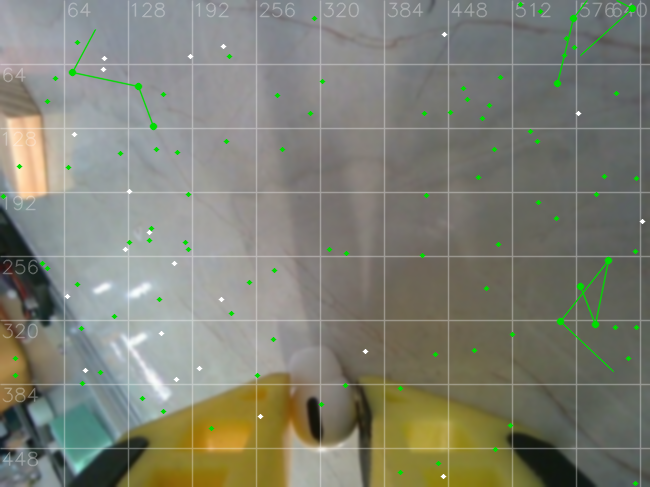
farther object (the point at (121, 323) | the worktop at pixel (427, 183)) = the point at (121, 323)
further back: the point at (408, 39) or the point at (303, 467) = the point at (303, 467)
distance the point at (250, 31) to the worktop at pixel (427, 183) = 48 millimetres
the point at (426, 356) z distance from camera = 76 millimetres
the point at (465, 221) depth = 62 millimetres
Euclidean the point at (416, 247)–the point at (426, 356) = 22 millimetres
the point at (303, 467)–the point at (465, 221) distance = 102 millimetres
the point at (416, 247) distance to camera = 69 millimetres
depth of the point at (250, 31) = 79 millimetres
